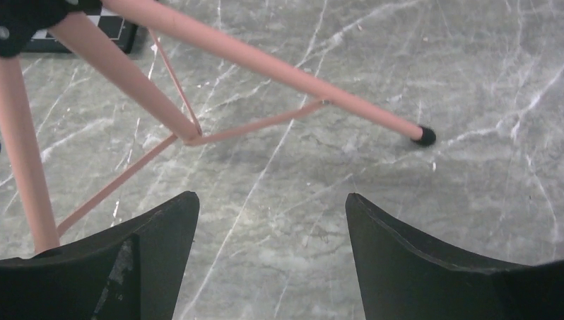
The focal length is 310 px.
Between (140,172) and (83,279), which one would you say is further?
(140,172)

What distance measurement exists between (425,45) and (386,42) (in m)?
0.04

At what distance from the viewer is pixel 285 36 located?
0.38 meters

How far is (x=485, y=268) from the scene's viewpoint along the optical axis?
0.199ft

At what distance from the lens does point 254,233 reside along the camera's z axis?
1.034 feet

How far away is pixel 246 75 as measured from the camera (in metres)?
0.37

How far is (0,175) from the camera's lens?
1.220 ft

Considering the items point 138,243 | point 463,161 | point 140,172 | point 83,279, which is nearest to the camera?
point 83,279

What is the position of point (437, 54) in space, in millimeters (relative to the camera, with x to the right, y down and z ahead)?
(177, -121, 348)

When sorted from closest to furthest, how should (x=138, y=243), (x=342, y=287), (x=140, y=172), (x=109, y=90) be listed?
(x=138, y=243)
(x=342, y=287)
(x=140, y=172)
(x=109, y=90)

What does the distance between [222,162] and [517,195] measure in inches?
11.78

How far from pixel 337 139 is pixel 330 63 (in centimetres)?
9.6

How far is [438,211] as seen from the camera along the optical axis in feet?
0.98

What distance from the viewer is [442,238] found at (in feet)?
0.96

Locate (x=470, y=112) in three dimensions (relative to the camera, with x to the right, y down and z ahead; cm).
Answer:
(20.0, -5.1, 32.4)

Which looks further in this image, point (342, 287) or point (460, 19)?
point (460, 19)

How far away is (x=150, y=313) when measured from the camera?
0.10 meters

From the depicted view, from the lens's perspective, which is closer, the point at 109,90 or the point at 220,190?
the point at 220,190

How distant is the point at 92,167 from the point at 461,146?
1.356ft

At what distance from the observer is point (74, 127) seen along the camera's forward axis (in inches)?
14.91

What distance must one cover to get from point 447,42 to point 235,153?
0.902ft

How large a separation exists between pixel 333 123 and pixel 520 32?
23.8cm

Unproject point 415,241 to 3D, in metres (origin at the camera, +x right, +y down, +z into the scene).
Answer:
(0.038, 0.023, 0.086)
